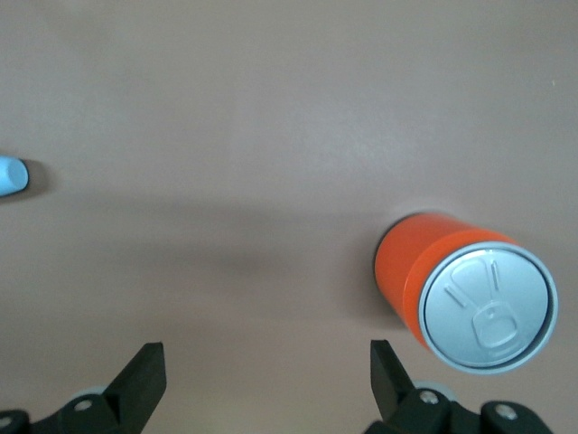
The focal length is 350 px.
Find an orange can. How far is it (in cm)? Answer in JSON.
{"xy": [472, 294], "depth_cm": 40.6}
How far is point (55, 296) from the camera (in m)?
0.633
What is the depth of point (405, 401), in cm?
10.8
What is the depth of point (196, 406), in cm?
65.9
